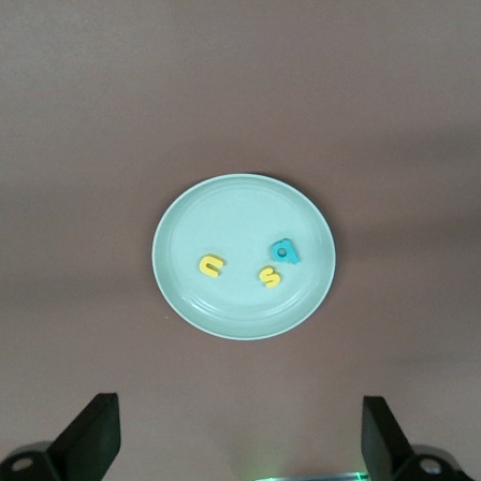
Edge to edge, the pale mint-green plate spans 197 mm.
